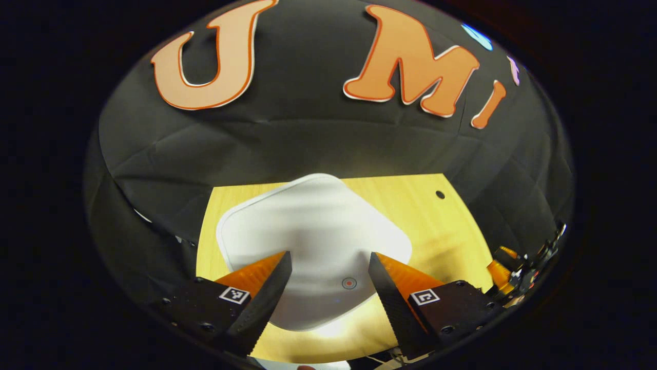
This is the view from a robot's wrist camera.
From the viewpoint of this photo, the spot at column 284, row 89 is 10.5 inches away.
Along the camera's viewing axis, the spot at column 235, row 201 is 22.9 inches out.
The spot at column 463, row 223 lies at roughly 22.6 inches from the camera.
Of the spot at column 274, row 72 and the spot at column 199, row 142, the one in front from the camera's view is the spot at column 274, row 72.
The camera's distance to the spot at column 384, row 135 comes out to 17.8 inches.
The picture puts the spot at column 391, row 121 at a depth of 15.6 inches.
